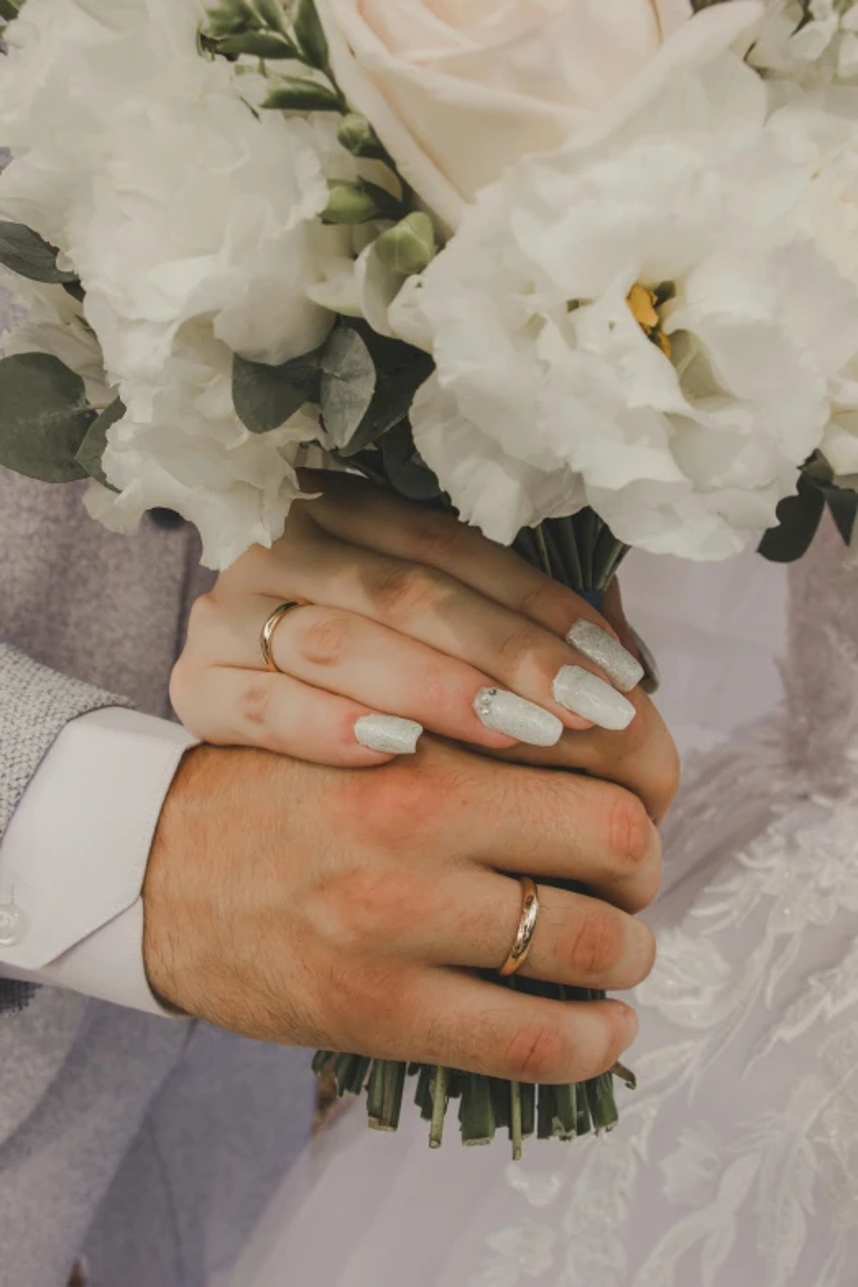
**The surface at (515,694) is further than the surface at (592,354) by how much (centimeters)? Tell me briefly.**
Depth difference is 7.1 centimeters.

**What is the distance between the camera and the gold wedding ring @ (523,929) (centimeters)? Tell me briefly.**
Around 28.9 centimeters.

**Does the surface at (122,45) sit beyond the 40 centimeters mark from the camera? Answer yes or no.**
No.

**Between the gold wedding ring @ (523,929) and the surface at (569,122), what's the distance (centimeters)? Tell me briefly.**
Around 15.8 centimeters.

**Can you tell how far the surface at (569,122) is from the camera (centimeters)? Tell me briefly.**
About 21.1 centimeters from the camera.

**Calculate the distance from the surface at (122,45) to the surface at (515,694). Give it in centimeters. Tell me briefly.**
Around 13.8 centimeters.

